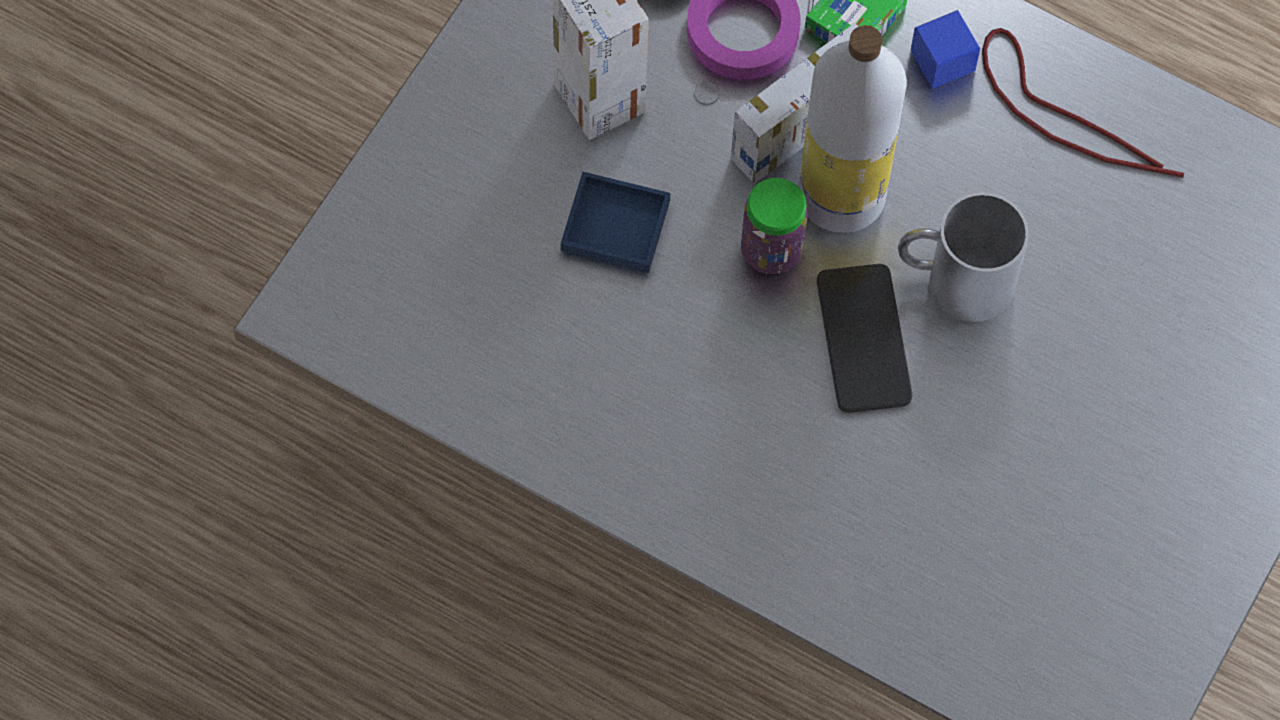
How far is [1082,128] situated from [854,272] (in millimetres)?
288

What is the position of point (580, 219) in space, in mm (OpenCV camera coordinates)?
(-59, -139, 3405)

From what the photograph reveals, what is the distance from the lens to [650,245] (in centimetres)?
339.5

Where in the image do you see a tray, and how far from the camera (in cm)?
(615, 222), 340.4 cm

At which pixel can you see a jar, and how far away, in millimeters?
(774, 226), 3297 millimeters

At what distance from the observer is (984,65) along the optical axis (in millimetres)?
3482

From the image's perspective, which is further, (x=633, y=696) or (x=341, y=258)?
(x=633, y=696)

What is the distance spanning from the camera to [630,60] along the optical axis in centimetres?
334.0

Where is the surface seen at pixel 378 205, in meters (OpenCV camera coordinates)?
(-0.260, -0.153, 3.411)

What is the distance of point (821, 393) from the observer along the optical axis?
3336 mm

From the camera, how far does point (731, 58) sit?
345.8cm

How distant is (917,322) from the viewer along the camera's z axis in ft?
11.052

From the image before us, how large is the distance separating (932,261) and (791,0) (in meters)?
0.325

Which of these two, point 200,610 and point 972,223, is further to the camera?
point 200,610

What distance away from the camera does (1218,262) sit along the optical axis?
11.158 feet

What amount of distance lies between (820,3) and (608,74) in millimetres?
270

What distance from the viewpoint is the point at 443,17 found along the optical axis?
13.800 feet

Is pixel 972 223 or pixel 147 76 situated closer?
pixel 972 223

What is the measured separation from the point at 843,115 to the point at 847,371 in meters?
0.279
